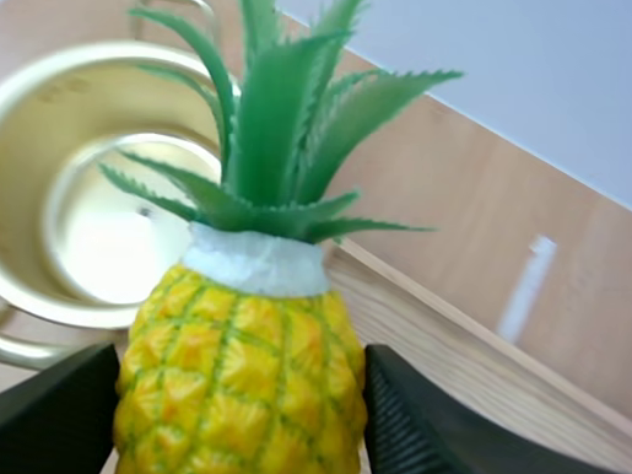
Input: how far away is the pineapple at (242, 369) from the camera in this shot
Don't use digits.
Output: nine centimetres
Input: Camera distance of the point at (57, 305)? Don't use digits.
Output: twenty-one centimetres
Input: The point at (227, 310) or the point at (25, 39): which one is farther away from the camera?
Output: the point at (25, 39)
Input: How far away does the point at (255, 416) sit from the point where this was shot? Don't use digits.
Output: nine centimetres
Input: Between the pineapple at (242, 369) and the point at (57, 305), how far is it? Don't use digits.
Output: sixteen centimetres
Input: What depth does the camera see the point at (400, 36) at? Don't use digits.
Output: thirty-five centimetres
